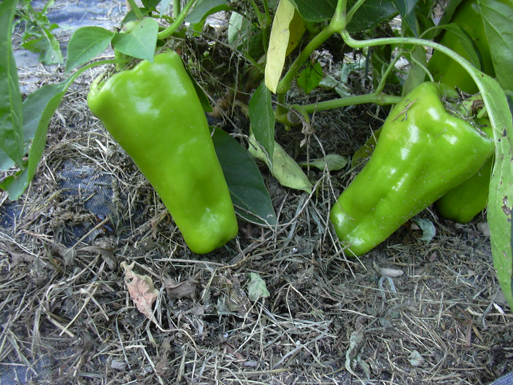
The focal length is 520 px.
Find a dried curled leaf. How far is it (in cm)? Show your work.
Position in the image: (140, 289)
Endpoints: (124, 262), (151, 317)
Span in the image = √((151 − 124)² + (317 − 262)²) = 61 px
Actual span ≈ 4.3 cm
Depth = focal length × actual span / span in the image = 520 × 4.3 / 61 = 36.7 cm
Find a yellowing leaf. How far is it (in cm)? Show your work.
Position in the image: (282, 166)
Endpoints: (249, 139), (311, 191)
Span in the image = √((311 − 249)² + (191 − 139)²) = 81 px
Actual span ≈ 6.4 cm
Depth = focal length × actual span / span in the image = 520 × 6.4 / 81 = 41.1 cm
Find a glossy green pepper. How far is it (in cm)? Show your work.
Position in the image: (168, 146)
Endpoints: (129, 70), (223, 244)
Span in the image = √((223 − 129)² + (244 − 70)²) = 198 px
Actual span ≈ 12.5 cm
Depth = focal length × actual span / span in the image = 520 × 12.5 / 198 = 32.8 cm
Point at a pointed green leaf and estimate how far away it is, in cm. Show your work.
Position in the image: (244, 180)
Endpoints: (218, 129), (266, 224)
Span in the image = √((266 − 218)² + (224 − 129)²) = 106 px
Actual span ≈ 8.2 cm
Depth = focal length × actual span / span in the image = 520 × 8.2 / 106 = 40.2 cm
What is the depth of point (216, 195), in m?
0.365
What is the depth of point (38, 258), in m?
0.364
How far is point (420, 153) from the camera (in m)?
0.347
